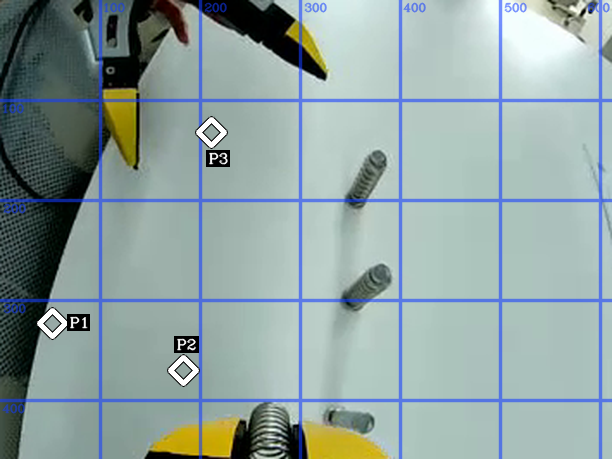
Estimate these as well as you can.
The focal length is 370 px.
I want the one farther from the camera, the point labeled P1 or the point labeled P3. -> the point labeled P3
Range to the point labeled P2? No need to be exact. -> About 214 millimetres.
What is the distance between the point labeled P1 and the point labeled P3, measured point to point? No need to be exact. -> That's roughly 202 millimetres.
